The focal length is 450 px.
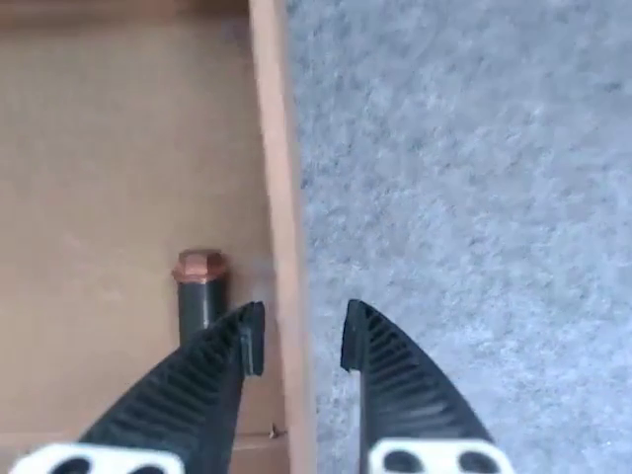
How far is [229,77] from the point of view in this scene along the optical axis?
16.8 centimetres

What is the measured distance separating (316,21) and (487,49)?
0.06 meters

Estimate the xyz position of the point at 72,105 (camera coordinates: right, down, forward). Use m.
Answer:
(-0.090, -0.047, 0.173)

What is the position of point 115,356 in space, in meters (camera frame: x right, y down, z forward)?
(-0.079, 0.052, 0.184)

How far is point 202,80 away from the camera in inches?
6.65

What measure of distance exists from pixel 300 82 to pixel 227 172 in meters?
0.04

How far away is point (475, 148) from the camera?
0.17 meters

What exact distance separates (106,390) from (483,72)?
193 mm

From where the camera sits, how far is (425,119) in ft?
0.55

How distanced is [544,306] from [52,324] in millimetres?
195

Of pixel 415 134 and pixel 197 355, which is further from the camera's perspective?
pixel 415 134

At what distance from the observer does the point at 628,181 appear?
0.17 m

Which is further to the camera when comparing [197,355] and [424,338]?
[424,338]

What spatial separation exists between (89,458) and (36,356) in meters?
0.14

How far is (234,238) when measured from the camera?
17.6 cm

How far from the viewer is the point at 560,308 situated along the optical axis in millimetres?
173

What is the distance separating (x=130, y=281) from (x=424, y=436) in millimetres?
136

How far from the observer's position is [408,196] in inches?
6.74

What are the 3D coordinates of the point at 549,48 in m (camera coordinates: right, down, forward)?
(0.087, -0.065, 0.163)

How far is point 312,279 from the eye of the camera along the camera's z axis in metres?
0.18

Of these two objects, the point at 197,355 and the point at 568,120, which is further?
the point at 568,120
